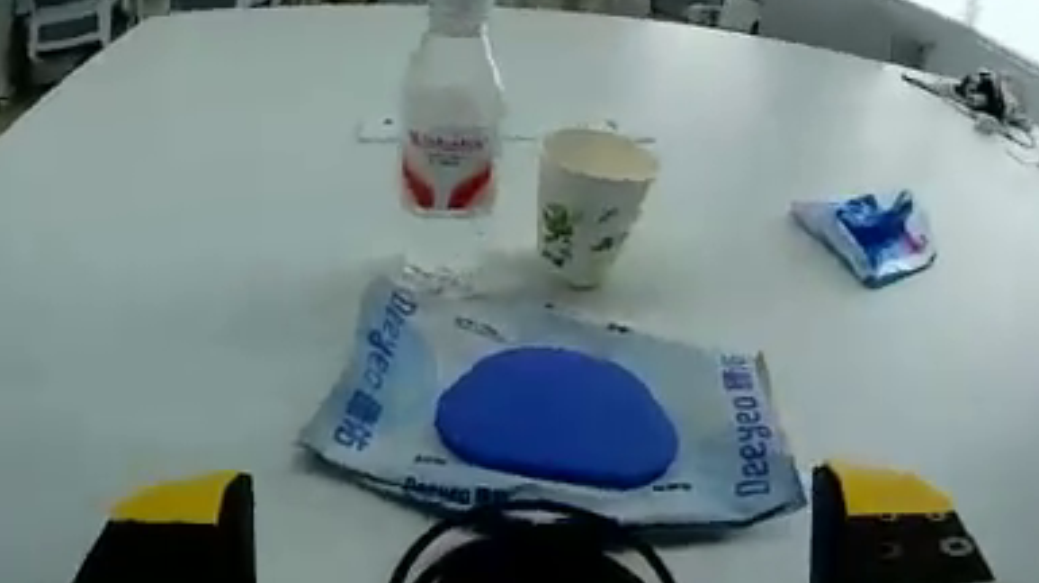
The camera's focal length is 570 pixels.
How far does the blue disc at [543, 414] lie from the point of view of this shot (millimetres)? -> About 251 millimetres.
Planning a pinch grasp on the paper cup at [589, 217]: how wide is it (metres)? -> About 0.058 metres.
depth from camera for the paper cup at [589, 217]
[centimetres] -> About 31.8 centimetres.
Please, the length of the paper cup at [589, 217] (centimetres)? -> About 9.0 centimetres.
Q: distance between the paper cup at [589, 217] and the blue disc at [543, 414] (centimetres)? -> About 11.6 centimetres.
